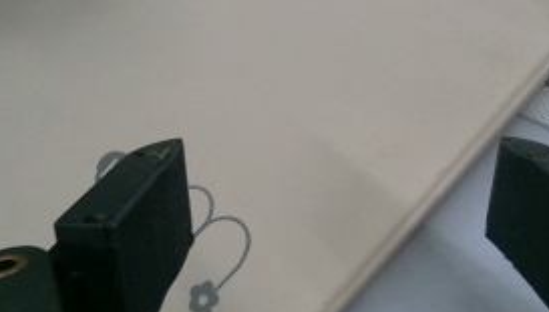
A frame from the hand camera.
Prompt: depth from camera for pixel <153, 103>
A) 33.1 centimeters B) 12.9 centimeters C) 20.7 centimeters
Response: C)

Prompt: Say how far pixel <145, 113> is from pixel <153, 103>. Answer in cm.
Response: 0.6 centimeters

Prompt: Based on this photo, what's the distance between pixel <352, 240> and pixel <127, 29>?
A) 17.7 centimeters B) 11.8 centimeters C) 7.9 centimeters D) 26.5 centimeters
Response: A)

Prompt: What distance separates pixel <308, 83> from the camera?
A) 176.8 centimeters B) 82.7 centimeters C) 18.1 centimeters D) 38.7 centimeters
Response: C)

